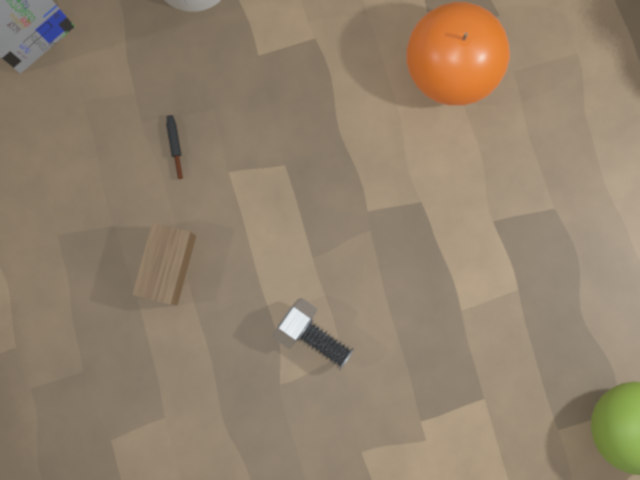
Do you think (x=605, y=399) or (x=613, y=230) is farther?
(x=613, y=230)

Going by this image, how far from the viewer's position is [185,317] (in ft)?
2.138

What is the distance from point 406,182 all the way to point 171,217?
179mm

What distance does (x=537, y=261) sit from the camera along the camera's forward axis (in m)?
0.650

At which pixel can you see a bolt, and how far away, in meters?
(310, 333), 0.625 meters

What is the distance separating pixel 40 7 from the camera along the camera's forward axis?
2.032 ft

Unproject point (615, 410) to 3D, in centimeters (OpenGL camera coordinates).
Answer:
(19.9, -11.5, -59.0)

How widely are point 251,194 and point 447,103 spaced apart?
0.160 metres

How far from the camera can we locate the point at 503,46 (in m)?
0.611

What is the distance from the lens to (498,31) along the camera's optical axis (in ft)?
1.999

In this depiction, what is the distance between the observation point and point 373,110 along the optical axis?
665 millimetres

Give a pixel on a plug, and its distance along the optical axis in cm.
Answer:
(174, 143), 65.8 cm

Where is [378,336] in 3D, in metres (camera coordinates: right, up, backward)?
(0.043, -0.071, -0.647)

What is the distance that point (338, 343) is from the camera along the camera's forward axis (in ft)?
2.057

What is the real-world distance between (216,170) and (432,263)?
0.177 metres

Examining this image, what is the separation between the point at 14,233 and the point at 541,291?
1.305ft

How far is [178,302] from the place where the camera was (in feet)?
2.142

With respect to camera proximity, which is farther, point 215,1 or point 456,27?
point 215,1

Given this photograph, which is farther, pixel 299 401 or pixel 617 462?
pixel 299 401
